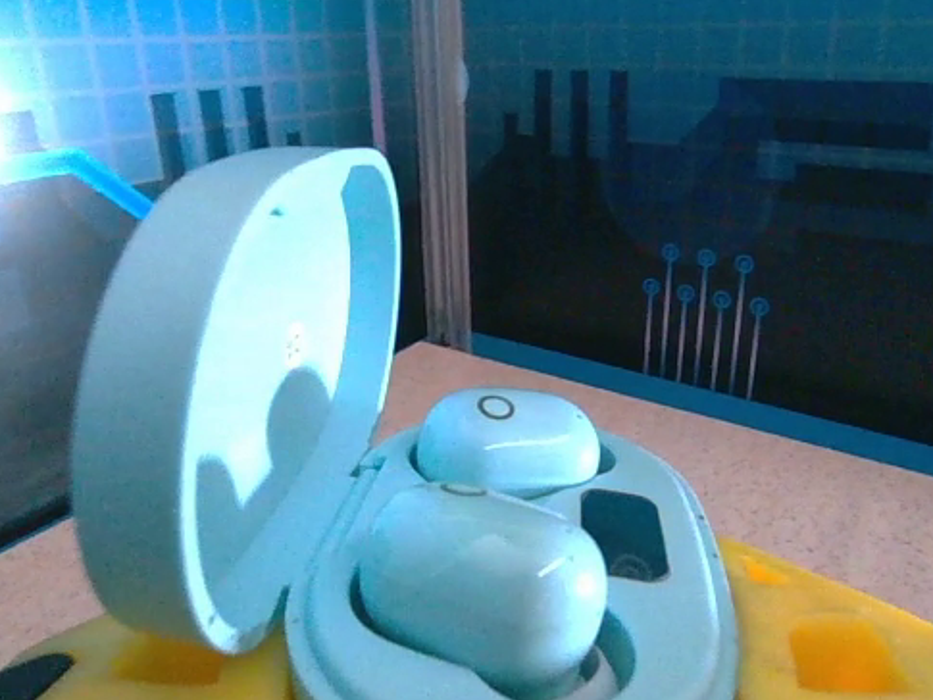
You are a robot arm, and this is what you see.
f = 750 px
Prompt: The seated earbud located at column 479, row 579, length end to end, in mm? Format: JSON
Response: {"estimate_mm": 20}

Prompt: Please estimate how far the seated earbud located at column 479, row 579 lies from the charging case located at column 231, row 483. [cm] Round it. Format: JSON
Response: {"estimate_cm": 3}

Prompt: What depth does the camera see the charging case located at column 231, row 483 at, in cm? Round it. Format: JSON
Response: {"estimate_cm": 7}

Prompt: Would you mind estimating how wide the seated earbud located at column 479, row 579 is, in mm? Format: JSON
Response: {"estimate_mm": 14}

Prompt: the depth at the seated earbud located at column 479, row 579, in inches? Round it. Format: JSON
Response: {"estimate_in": 2}

